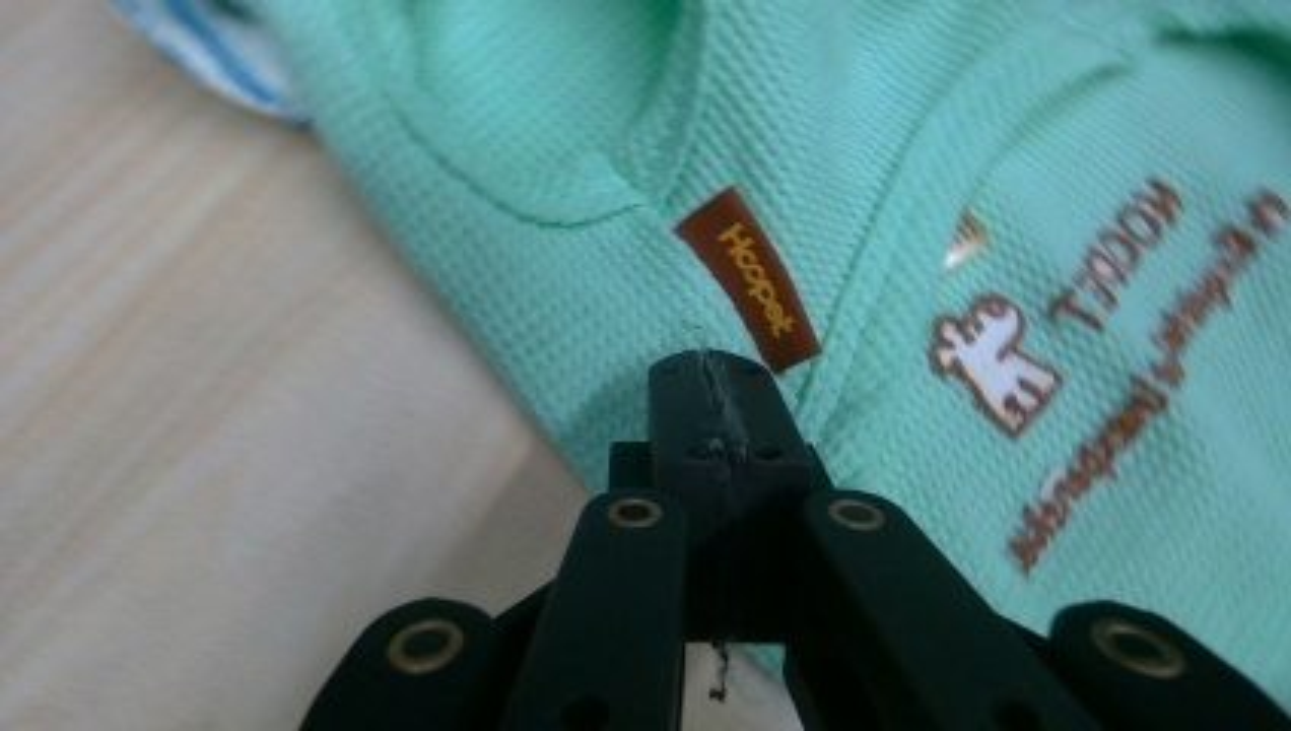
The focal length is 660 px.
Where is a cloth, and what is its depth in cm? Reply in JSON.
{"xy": [1042, 391], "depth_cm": 10.5}
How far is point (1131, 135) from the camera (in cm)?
12.6
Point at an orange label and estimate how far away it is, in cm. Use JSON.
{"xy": [723, 236], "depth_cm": 10.2}
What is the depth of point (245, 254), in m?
0.116
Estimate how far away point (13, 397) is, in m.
0.107
